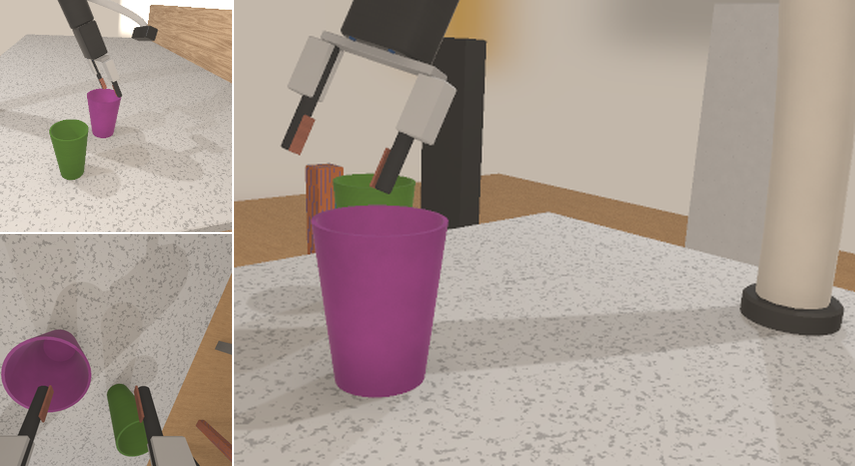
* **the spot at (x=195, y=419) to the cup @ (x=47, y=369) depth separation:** 169.6 centimeters
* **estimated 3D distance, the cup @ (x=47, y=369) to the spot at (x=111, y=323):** 13.3 centimeters
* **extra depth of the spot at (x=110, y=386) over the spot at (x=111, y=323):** 4.1 centimeters
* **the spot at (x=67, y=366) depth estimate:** 22.2 centimeters
